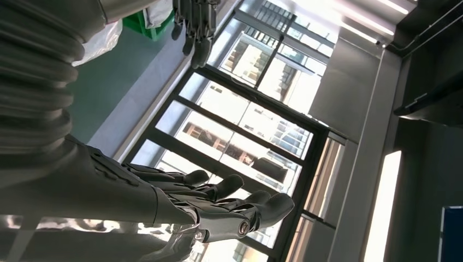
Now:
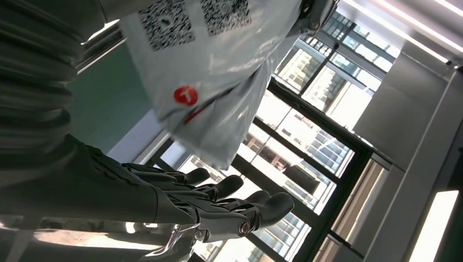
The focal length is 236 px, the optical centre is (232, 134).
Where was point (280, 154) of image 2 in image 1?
[246, 149]
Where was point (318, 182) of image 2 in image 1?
[286, 170]
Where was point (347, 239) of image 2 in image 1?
[319, 215]
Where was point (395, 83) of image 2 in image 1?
[338, 65]
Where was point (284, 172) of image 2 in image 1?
[252, 166]
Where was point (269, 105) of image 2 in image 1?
[228, 103]
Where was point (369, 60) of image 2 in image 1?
[313, 48]
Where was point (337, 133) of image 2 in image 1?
[296, 119]
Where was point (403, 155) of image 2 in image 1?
[354, 130]
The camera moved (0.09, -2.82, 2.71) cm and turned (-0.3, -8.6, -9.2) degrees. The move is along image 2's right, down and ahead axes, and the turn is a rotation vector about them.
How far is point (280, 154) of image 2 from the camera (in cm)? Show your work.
In image 1: (246, 149)
Lens distortion: small
With the camera's turn undone = (246, 149) rotated by (0.3, 8.6, 9.2) degrees = (279, 153)
Disparity in x = 279 − 280 = -1 px, too small to triangulate
Depth ≈ 283.3 cm
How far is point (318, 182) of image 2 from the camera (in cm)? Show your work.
In image 1: (286, 170)
Lens distortion: small
With the camera's turn undone = (286, 170) rotated by (0.3, 8.6, 9.2) degrees = (318, 182)
Disparity in x = 318 − 318 = 0 px, too small to triangulate
Depth ≈ 272.2 cm
